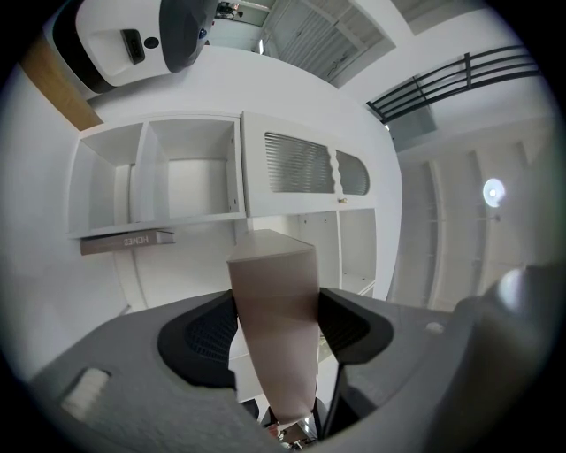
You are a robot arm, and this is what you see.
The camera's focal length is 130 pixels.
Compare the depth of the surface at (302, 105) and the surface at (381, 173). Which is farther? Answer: The surface at (381, 173)
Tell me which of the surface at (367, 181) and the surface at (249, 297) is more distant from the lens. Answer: The surface at (367, 181)
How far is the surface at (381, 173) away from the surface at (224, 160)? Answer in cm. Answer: 154.2 centimetres
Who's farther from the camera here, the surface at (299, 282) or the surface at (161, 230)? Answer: The surface at (161, 230)
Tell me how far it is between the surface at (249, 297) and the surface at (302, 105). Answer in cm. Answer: 105.4 centimetres
